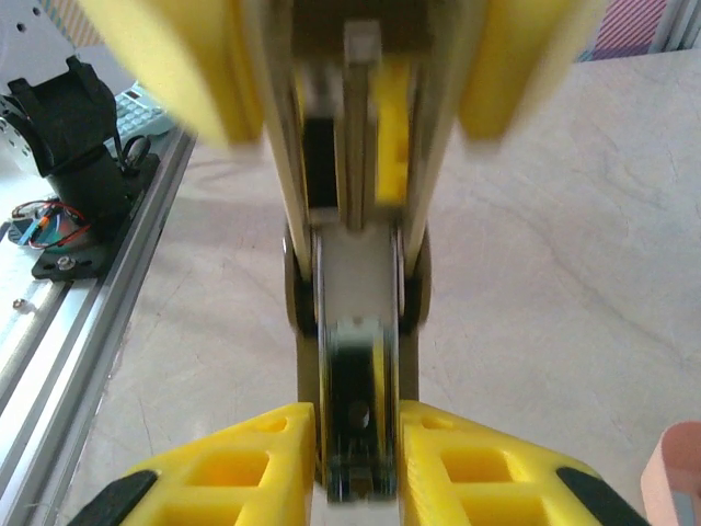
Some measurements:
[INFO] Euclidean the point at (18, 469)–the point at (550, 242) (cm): 42
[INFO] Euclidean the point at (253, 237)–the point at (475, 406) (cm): 25
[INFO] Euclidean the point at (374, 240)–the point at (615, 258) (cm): 34
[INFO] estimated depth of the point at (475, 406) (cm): 27
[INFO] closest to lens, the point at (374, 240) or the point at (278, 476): point at (278, 476)
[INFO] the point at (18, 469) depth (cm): 27
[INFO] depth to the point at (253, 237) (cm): 41
